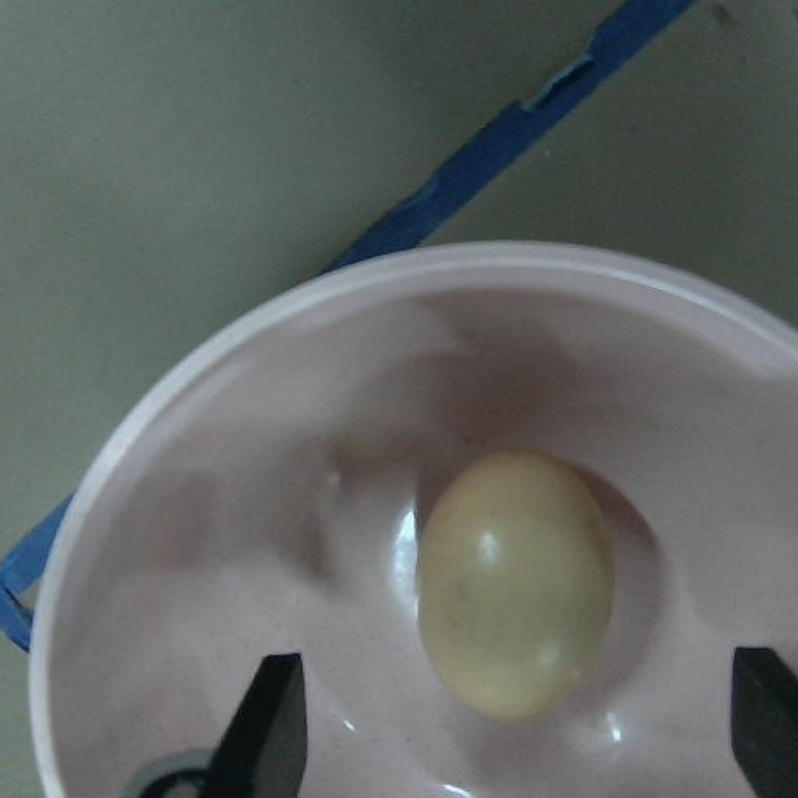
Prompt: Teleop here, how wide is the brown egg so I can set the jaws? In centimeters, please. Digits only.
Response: 4.0

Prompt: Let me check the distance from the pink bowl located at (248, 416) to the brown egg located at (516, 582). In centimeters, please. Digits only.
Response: 5.9

